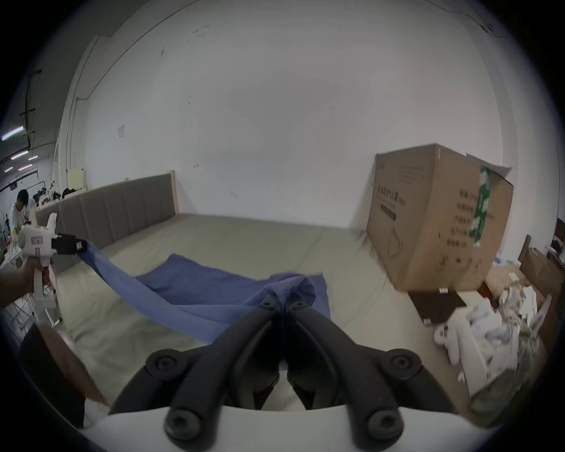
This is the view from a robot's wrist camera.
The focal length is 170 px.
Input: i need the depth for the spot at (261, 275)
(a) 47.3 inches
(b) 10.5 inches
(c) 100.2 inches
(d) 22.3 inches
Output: (d)
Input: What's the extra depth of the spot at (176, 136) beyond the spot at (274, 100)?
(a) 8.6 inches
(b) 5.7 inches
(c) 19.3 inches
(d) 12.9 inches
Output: (a)
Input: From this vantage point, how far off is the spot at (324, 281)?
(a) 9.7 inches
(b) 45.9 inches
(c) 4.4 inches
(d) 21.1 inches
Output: (d)
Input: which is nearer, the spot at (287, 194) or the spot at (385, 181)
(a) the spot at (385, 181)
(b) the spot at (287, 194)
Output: (a)
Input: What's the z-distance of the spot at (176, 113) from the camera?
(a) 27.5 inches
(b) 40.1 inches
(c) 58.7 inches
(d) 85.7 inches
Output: (b)
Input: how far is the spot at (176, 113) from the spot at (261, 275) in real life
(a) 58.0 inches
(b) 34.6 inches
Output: (a)
